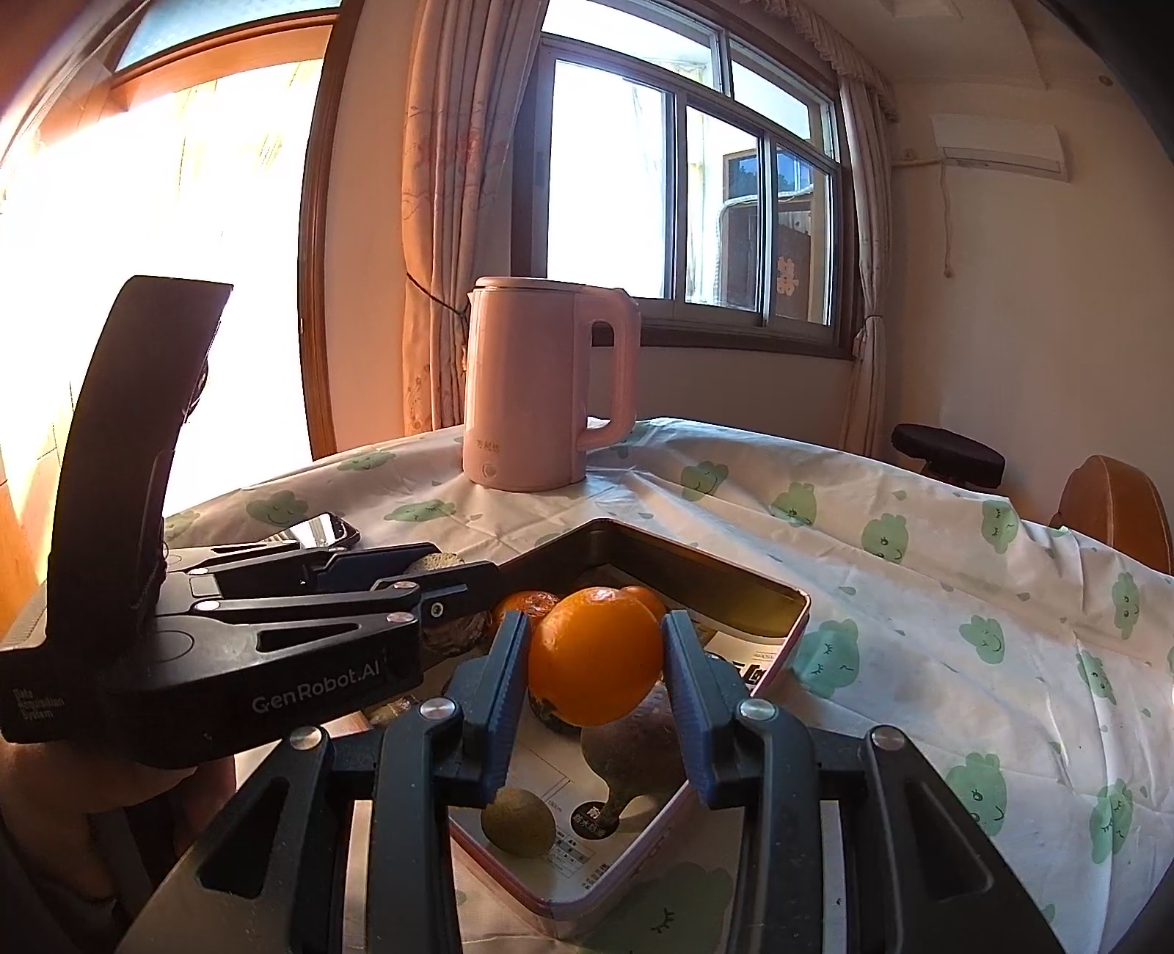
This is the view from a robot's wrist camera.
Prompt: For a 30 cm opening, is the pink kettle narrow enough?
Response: Yep.

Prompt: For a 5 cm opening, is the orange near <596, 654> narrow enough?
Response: Yep.

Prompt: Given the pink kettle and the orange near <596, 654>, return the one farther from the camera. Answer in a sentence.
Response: That's the pink kettle.

